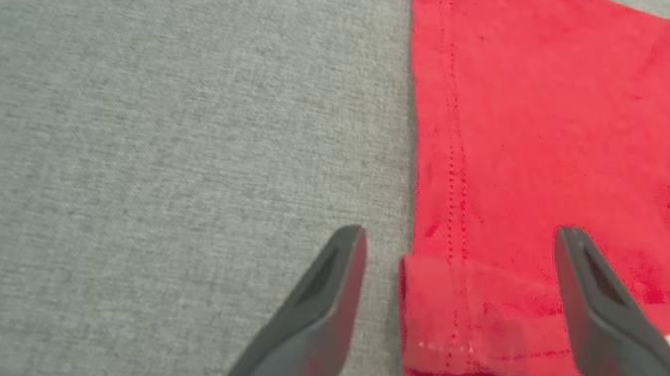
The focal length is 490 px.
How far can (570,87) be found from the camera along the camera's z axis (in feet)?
0.614

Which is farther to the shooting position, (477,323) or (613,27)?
(613,27)

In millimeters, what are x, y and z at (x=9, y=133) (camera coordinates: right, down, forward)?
(-89, -15, 156)

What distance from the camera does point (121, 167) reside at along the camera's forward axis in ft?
0.501

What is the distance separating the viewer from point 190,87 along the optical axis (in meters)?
0.168

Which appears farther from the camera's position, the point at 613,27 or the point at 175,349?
the point at 613,27

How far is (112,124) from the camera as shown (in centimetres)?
16.0

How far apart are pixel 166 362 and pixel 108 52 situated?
3.99 inches

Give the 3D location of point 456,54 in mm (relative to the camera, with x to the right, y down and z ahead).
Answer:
(47, -52, 188)

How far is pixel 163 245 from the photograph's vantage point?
14.2cm

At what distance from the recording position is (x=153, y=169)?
0.502 ft

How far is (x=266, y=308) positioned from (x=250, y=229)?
0.024 m

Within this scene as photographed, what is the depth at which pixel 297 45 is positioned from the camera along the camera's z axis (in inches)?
7.16

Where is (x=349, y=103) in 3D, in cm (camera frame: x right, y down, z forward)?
(0.5, -2.9, 17.1)

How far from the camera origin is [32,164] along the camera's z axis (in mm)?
151

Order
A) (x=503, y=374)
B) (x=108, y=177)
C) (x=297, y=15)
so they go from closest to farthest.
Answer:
(x=503, y=374)
(x=108, y=177)
(x=297, y=15)

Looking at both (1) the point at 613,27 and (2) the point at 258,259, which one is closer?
(2) the point at 258,259

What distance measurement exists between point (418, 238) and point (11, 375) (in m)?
0.104

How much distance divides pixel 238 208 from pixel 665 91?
18.4 cm

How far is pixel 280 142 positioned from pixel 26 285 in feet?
0.245

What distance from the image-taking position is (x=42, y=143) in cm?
15.5

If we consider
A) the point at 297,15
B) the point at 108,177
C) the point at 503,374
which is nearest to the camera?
the point at 503,374

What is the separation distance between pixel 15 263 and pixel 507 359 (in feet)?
0.423
